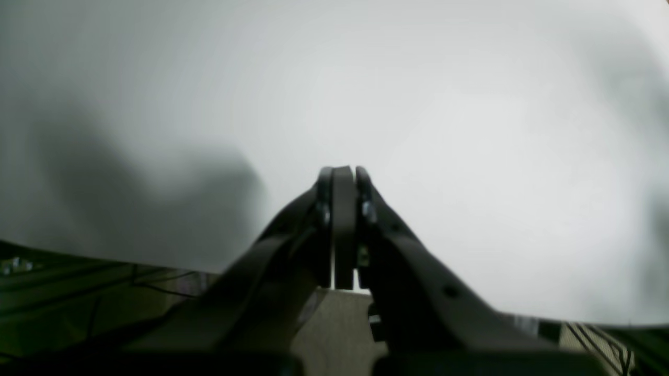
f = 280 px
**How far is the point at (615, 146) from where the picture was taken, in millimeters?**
Roughly 163 mm from the viewpoint.

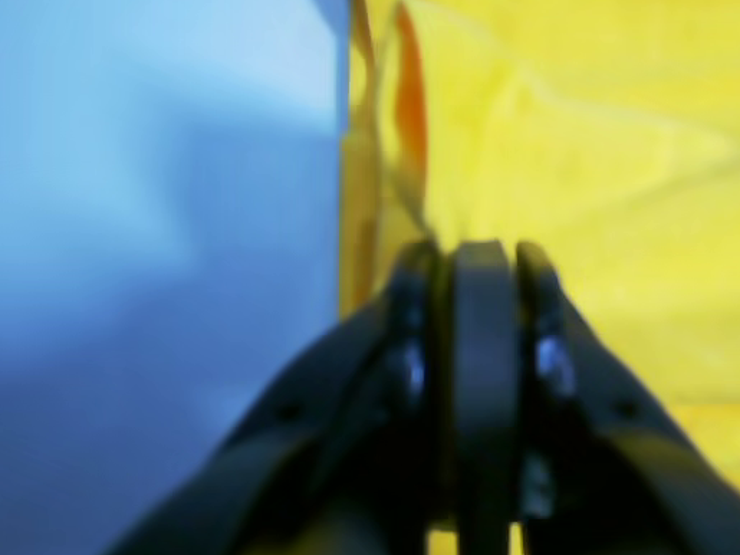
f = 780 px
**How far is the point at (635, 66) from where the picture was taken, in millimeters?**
Roughly 171 mm from the viewpoint.

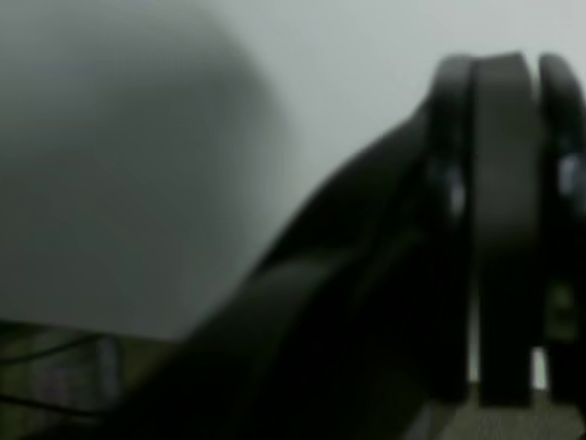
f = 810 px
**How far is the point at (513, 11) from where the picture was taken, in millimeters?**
Roughly 186 mm from the viewpoint.

